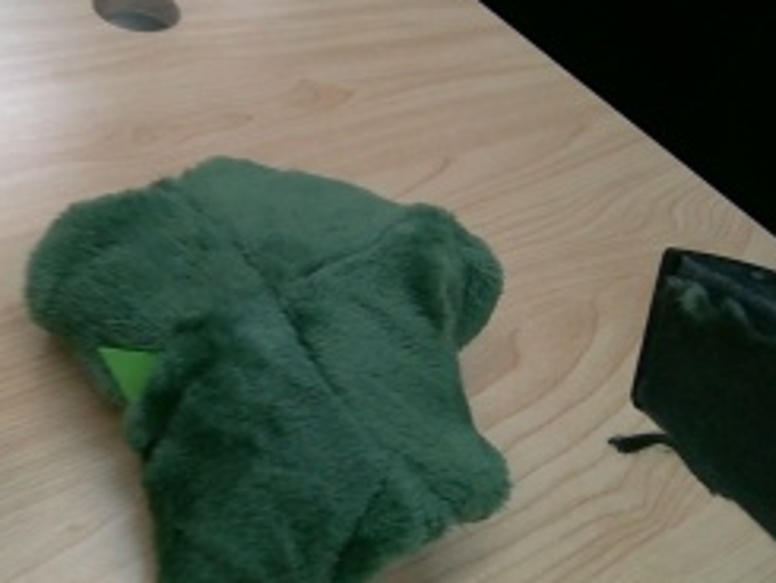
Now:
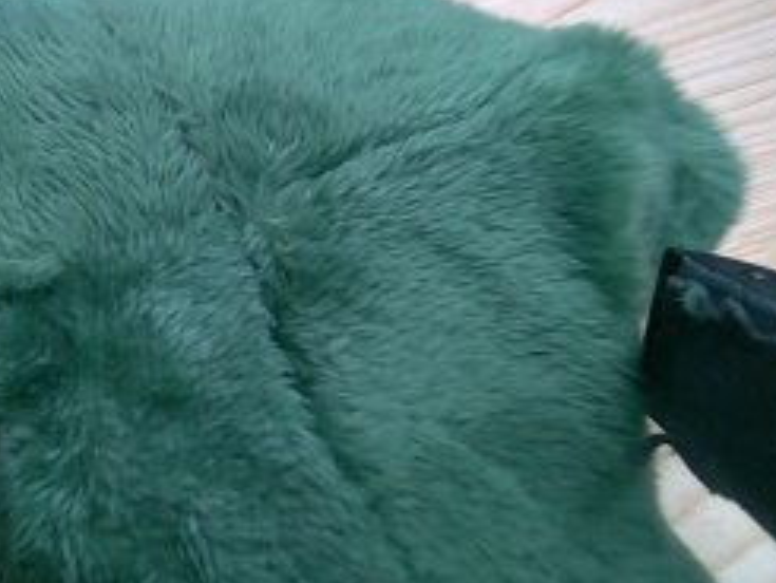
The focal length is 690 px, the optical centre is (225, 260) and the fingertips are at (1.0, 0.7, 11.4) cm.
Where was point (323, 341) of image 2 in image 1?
[318, 342]
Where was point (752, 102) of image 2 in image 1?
[540, 229]
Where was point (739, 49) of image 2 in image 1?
[533, 198]
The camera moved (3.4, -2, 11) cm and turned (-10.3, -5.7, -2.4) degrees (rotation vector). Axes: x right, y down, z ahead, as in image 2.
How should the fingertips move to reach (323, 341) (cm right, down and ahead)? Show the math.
Same point in image 1: (318, 342)
Lens distortion: small
Corrected for the turn = (318, 342) rotated by (10.3, 5.7, 2.4) degrees = (388, 223)
Parallax in y = 223 - 341 = -118 px
Pixels from centre = 223 - 260 = -37 px
Depth = (focal length * move down - pixels from centre * move ahead) / parallax = (690 * (-2) - (-37) * 11) / (-118) = (-1380 - (-407)) / (-118) = -973 / (-118) = 8.2 cm
Right of the camera = (x - centre x) * depth / focal length = (323 - 225) * 8.2 / 690 = 1.2 cm
Down from the camera = (y - centre y) * depth / focal length = (341 - 260) * 8.2 / 690 = 1.0 cm
From the fingertips = (right, down, depth) - fingertips = (1.2, 1.0, 8.2) - (1.0, 0.7, 11.4) = (0.2, 0.3, -3.2) cm
If I closed now, would that point be between the fingertips? maybe
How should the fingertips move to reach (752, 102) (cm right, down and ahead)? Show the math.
Same point in image 1: (540, 229)
Lens distortion: small
Corrected for the turn = (540, 229) rotated by (10.3, 5.7, 2.4) degrees = (640, 113)
Parallax in x = 640 - 752 = -112 px
Pixels from centre = 640 - 225 = 415 px
Depth = (focal length * move right - pixels from centre * move ahead) / parallax = (690 * 3.4 - 415 * 11) / (-112) = (2346 - 4565) / (-112) = -2219 / (-112) = 19.8 cm
Right of the camera ≈ 15.3 cm
Down from the camera ≈ -4.6 cm
From the fingertips = (right, down, depth) - fingertips = (15.3, -4.6, 19.8) - (1.0, 0.7, 11.4) = (14.3, -5.3, 8.4) cm
If I closed now, would that point be between the fingertips? no
